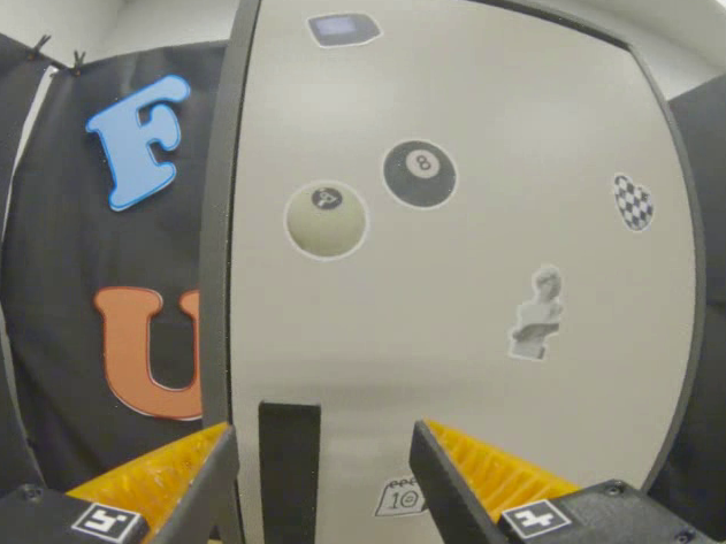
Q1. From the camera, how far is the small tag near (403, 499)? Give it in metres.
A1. 0.192 m

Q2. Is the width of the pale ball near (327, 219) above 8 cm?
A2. no

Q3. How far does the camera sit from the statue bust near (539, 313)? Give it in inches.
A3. 7.6 in

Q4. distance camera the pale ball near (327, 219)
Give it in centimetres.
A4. 19.1 cm

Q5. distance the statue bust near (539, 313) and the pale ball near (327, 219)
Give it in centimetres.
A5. 13.8 cm

